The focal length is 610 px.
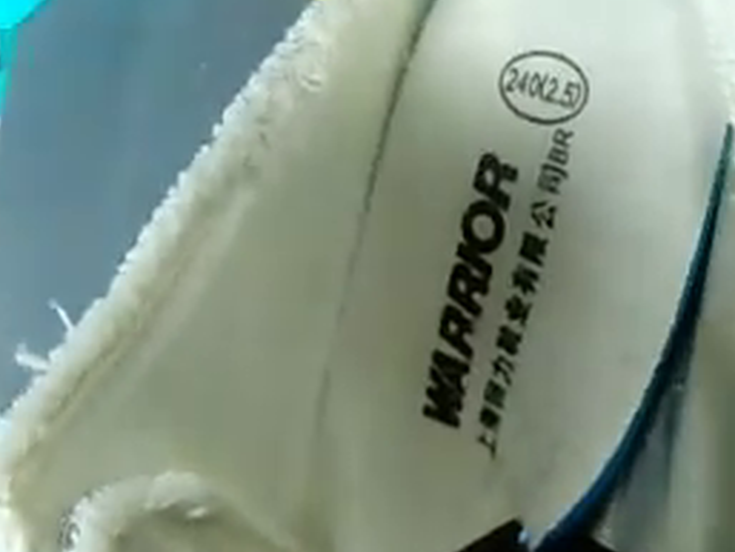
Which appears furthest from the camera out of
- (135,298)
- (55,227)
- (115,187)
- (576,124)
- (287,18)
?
(55,227)

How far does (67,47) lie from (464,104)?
304 mm

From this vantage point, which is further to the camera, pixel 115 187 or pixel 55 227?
pixel 55 227

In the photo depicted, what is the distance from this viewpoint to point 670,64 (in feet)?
0.26

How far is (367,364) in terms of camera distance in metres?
0.10

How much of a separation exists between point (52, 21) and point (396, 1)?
0.34 meters

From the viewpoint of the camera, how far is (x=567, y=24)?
0.09 metres

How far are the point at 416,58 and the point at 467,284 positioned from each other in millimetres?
39

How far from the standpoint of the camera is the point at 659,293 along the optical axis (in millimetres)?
83

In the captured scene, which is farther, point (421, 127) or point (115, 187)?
point (115, 187)

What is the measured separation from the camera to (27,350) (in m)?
0.33

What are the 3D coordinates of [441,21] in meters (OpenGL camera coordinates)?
(0.011, 0.043, -0.096)

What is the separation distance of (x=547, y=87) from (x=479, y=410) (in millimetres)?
54

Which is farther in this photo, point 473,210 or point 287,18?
point 287,18

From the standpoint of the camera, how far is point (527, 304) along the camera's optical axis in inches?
3.71

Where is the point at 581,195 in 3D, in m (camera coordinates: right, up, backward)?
(0.033, 0.013, -0.089)

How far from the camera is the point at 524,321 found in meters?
0.10

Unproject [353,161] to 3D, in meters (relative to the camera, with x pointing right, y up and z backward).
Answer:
(-0.003, 0.018, -0.096)

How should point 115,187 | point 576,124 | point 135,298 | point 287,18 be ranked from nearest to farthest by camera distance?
point 135,298
point 576,124
point 287,18
point 115,187

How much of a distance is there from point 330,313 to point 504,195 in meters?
0.03

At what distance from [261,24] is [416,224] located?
0.12 m

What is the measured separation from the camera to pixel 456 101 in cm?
9.6

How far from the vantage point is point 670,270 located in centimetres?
8.2
